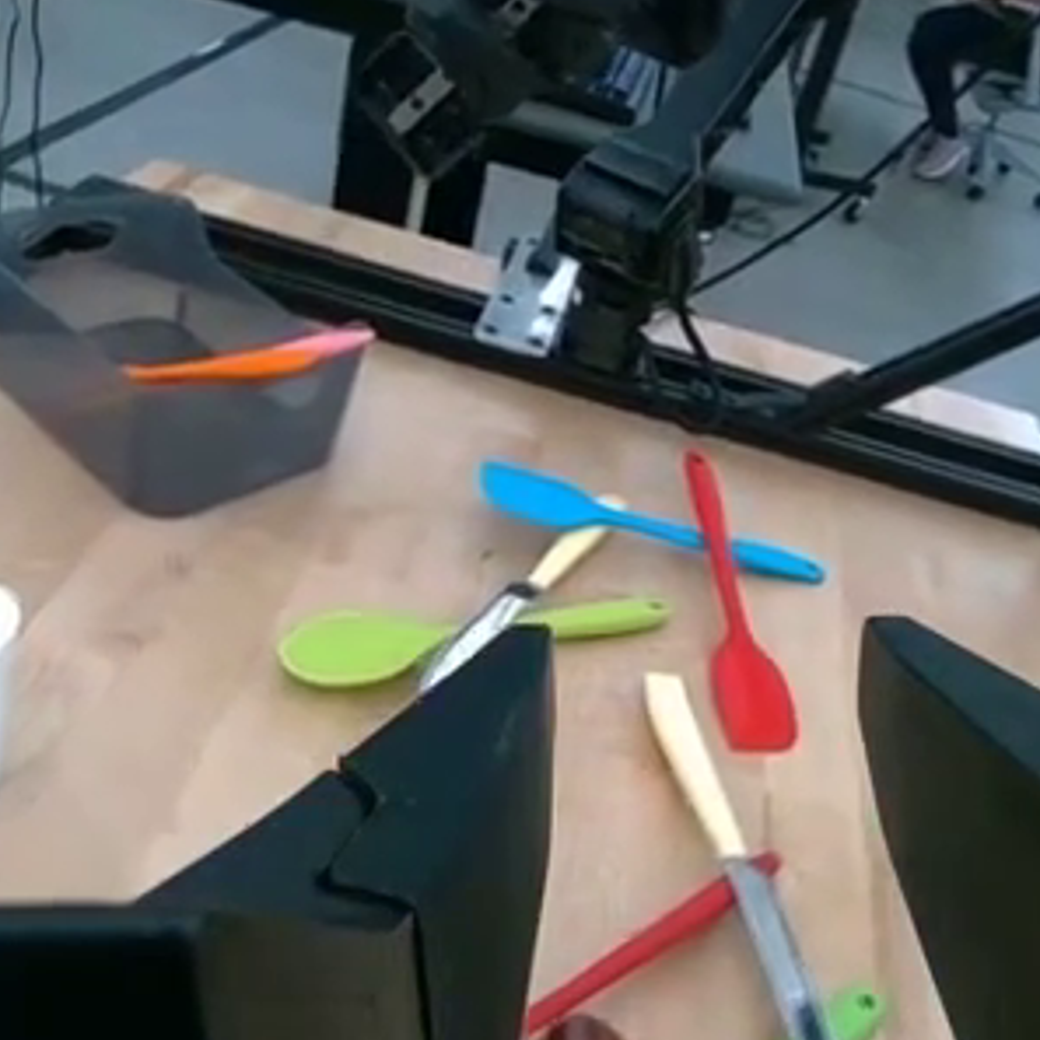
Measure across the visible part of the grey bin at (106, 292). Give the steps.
True span ~ 21.9 cm
Opposite edges: (0, 217), (295, 476)
Apparent span = sqrt((295 - 0)**2 + (476 - 217)**2) = 393 px
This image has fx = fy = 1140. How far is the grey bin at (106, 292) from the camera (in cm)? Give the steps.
Distance = focal length * true span / apparent span = 1140 * 21.9 / 393 = 63.5 cm
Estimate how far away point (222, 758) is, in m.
0.45
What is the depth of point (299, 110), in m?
3.58
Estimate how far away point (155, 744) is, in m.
0.45
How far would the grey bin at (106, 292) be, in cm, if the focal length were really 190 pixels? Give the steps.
Distance = focal length * true span / apparent span = 190 * 21.9 / 393 = 10.6 cm
